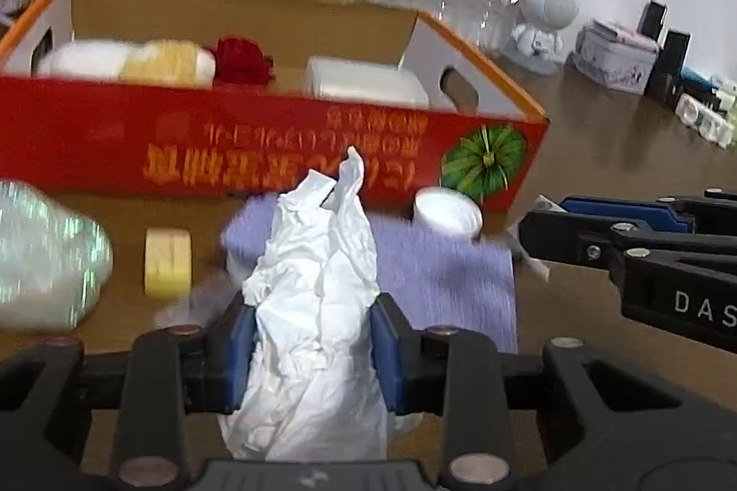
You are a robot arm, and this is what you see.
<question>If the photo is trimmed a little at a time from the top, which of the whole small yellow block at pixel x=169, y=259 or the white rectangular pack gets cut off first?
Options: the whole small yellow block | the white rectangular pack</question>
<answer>the white rectangular pack</answer>
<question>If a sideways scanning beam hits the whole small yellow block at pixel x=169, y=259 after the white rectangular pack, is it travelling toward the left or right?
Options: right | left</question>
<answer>left</answer>
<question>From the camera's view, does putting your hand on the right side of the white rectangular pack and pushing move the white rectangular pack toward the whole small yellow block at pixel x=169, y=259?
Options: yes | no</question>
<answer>yes</answer>
